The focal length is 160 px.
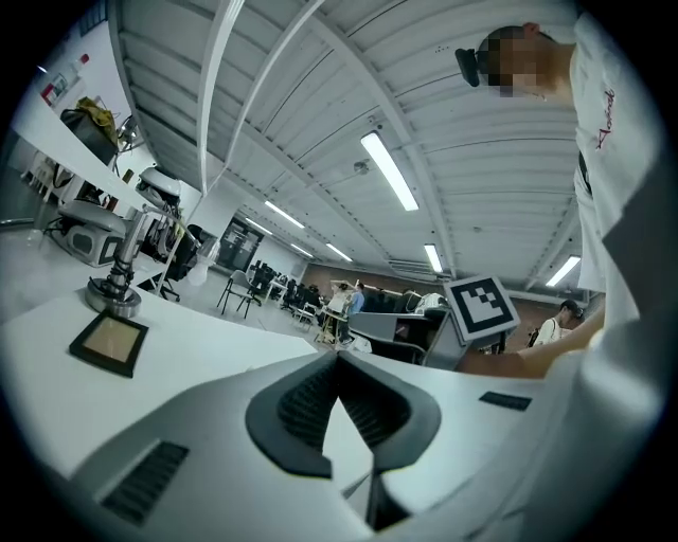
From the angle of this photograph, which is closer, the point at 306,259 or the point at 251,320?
the point at 251,320

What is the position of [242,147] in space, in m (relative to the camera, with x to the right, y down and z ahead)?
(-1.852, -2.354, 2.401)

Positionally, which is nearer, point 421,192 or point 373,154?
point 373,154

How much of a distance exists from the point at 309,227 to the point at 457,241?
12.847ft

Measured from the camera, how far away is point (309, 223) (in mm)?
4713

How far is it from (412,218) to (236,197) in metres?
4.68

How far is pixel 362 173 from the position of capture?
5.713 ft

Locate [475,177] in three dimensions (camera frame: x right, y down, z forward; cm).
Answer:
(168.5, -112.0, 144.4)

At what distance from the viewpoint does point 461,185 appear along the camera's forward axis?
1.66 metres

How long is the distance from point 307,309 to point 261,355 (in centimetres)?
367.0

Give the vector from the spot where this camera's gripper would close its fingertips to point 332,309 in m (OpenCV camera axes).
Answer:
(-0.129, 0.873, 3.413)

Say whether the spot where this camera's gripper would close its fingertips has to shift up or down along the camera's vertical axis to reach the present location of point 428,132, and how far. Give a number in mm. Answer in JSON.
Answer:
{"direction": "up", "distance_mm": 1495}

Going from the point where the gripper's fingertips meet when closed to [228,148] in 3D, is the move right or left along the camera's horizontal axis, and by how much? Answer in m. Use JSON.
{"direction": "left", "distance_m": 1.026}

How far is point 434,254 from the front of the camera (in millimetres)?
2878

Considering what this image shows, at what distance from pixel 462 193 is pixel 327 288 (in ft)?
13.31

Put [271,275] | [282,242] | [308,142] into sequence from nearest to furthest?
[308,142], [271,275], [282,242]

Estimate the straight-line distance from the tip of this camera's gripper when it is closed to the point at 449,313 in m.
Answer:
0.10

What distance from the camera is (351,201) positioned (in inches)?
120.64

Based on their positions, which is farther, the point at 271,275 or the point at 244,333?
the point at 271,275

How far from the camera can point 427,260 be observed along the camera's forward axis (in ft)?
13.40

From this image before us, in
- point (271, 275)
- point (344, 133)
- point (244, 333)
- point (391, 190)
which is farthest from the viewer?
point (271, 275)

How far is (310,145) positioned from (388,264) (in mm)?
3591

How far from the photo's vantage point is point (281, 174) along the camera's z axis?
115.09 inches

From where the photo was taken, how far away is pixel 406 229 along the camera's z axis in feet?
10.45

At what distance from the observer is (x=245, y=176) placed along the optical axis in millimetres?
3370

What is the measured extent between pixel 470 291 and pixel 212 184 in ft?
6.97

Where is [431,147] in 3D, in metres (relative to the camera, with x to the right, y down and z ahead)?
(1.066, -1.372, 1.405)
